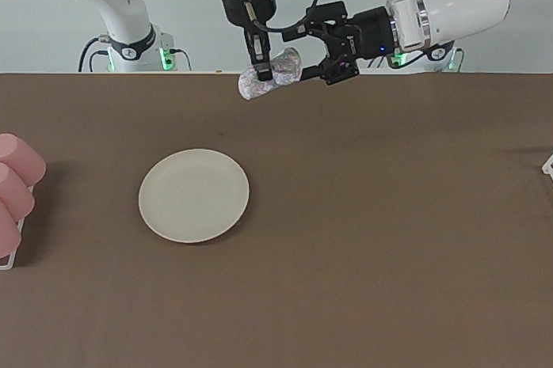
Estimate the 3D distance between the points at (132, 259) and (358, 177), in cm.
49.9
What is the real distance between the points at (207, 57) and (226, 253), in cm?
124.7
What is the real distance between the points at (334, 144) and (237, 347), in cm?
49.5
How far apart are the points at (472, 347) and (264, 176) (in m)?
0.522
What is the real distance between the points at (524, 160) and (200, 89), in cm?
77.9
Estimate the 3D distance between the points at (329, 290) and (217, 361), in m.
0.238
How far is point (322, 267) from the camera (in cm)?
94.2
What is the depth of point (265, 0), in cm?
65.9
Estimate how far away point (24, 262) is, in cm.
93.2
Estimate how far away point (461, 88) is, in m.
1.219
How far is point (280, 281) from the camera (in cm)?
92.1
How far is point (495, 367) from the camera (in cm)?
83.6
